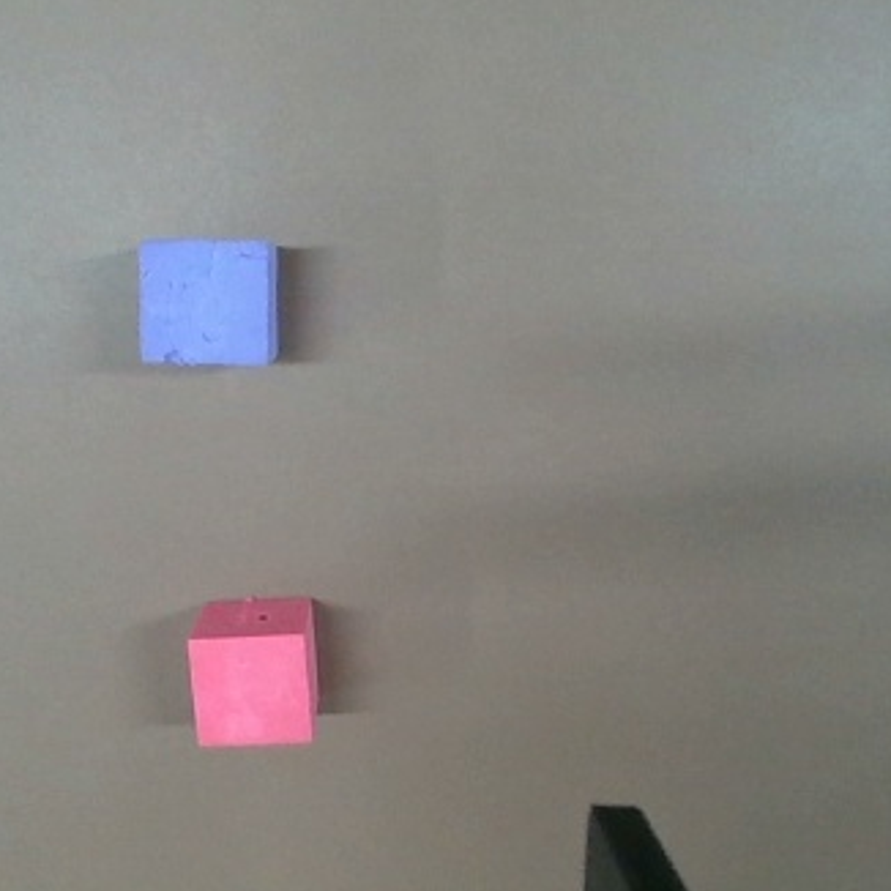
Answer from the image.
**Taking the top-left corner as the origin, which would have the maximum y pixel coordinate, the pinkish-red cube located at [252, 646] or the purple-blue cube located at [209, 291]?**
the pinkish-red cube

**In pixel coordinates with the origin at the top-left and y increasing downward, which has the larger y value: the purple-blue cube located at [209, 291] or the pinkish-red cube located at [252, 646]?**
the pinkish-red cube

